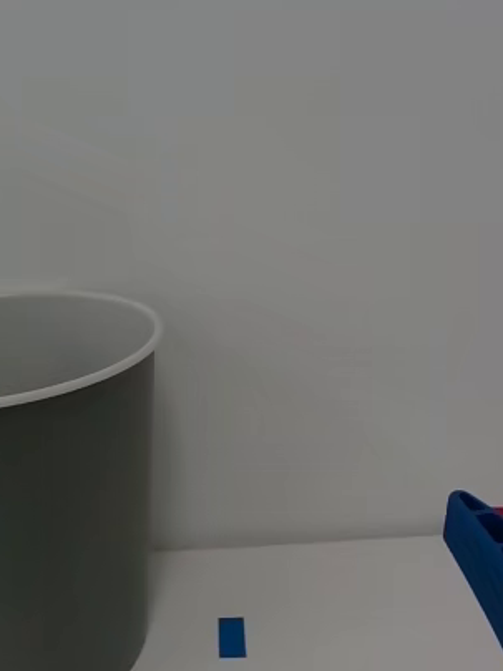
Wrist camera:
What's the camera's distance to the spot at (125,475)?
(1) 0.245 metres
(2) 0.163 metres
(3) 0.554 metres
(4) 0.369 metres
(4)
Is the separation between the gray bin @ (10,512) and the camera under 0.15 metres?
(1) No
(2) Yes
(1)
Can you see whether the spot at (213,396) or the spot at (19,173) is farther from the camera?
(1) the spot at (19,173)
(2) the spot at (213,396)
(2)
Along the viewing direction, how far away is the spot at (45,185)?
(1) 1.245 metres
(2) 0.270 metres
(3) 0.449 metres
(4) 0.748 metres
(3)
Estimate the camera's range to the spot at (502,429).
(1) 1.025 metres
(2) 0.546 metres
(2)
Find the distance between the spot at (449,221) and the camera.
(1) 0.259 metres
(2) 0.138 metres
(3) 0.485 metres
(3)
